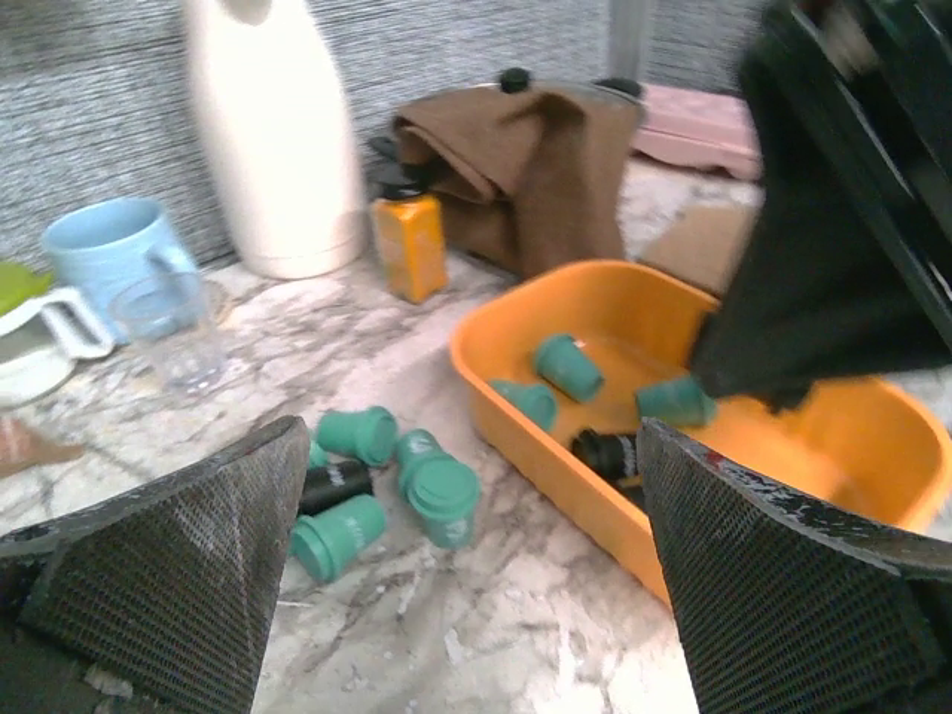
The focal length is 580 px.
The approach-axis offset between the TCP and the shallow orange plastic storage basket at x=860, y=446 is 0.084 m.
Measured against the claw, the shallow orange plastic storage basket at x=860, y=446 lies right.
